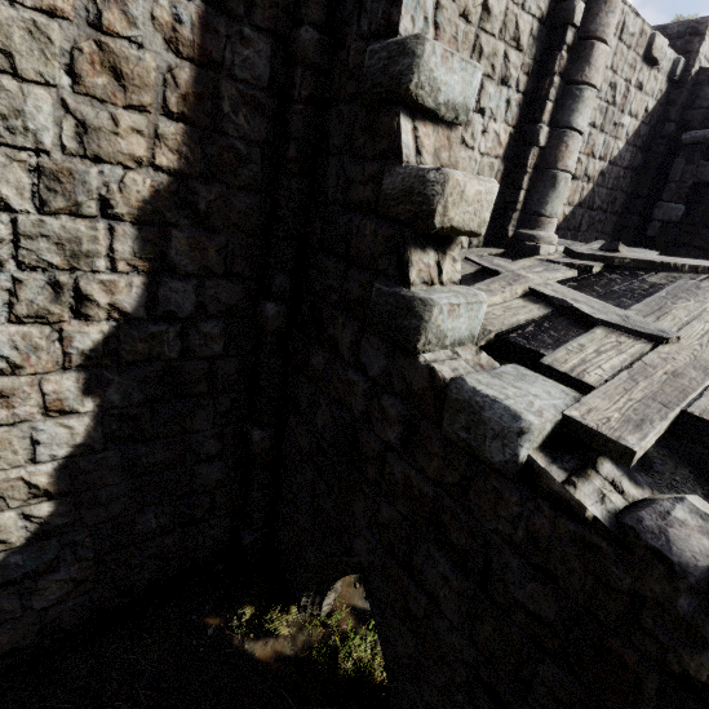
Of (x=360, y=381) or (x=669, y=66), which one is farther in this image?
(x=669, y=66)

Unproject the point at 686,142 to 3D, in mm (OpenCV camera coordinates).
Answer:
(6920, -4430, 8432)

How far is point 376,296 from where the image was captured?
3573mm

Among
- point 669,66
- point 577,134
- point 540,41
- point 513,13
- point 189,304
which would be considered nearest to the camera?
point 189,304

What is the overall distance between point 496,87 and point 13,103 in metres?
5.77

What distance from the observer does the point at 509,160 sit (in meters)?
6.63

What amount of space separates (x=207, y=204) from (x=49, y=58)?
1512 mm

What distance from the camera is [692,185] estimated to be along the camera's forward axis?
8.90 metres

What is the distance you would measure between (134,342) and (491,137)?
225 inches

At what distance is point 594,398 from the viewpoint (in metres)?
2.94

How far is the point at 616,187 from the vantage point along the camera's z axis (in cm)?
914

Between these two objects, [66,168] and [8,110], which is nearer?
[8,110]

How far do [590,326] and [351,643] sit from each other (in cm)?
461

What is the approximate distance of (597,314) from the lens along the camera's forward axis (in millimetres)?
4073

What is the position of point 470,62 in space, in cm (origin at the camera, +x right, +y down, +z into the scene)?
(98, -247, 338)

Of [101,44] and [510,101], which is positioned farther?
[510,101]

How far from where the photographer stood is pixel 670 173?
881 cm

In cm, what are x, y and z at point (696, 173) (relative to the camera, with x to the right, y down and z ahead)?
(730, -387, 866)

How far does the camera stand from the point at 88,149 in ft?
10.9

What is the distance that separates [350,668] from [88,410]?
4.23 m

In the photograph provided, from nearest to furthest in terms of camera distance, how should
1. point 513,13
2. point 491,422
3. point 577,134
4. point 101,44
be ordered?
1. point 491,422
2. point 101,44
3. point 513,13
4. point 577,134

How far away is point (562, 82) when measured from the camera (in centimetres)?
624

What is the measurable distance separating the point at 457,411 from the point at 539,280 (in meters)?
2.87
